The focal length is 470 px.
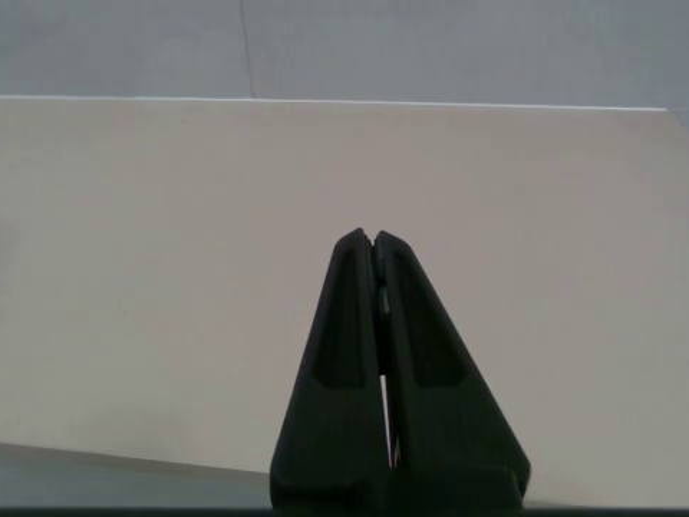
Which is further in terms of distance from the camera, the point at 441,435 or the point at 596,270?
the point at 596,270

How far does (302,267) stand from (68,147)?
367mm

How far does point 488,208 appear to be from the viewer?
0.476 m

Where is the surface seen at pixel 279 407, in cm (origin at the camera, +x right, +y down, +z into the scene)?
(-4.6, 10.3, 32.6)

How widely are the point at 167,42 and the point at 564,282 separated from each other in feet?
2.137

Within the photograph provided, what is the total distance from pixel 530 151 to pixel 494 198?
0.110 metres

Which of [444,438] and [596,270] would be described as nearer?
[444,438]

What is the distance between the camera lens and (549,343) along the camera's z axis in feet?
1.186

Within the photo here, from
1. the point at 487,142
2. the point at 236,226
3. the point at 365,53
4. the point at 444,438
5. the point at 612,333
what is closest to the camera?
the point at 444,438

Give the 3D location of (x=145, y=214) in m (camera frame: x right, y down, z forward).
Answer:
(-0.201, -0.045, 0.473)

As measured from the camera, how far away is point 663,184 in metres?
0.508

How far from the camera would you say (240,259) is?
1.400 ft

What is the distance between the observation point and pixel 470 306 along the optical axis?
387 mm

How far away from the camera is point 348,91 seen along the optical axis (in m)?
0.725

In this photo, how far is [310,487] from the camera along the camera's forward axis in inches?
2.38

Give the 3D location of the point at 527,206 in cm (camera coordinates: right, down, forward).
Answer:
(18.5, -5.4, 48.0)

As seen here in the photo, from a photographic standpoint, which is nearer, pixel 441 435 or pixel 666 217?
pixel 441 435

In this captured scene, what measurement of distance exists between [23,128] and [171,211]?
0.994 feet

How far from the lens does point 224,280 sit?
0.409 metres

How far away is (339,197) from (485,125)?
234 mm

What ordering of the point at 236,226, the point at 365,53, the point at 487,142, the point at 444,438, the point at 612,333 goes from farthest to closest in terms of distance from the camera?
the point at 365,53, the point at 487,142, the point at 236,226, the point at 612,333, the point at 444,438

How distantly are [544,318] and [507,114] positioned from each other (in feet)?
1.105

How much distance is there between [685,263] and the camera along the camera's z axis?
0.424 m
